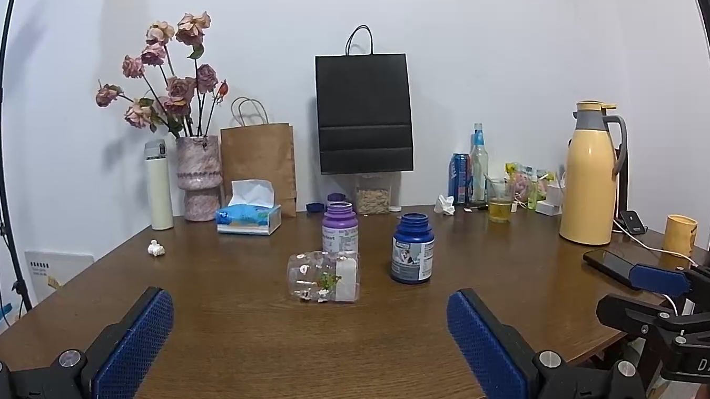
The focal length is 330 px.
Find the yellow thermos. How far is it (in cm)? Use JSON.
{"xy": [588, 176], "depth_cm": 49.0}
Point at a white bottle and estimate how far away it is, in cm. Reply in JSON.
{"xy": [158, 191], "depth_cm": 77.7}
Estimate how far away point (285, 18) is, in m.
0.882
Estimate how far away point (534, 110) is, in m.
0.954
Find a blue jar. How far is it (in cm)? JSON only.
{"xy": [412, 249], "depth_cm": 44.5}
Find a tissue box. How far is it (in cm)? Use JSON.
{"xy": [249, 219], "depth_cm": 72.5}
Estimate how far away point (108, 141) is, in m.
0.923
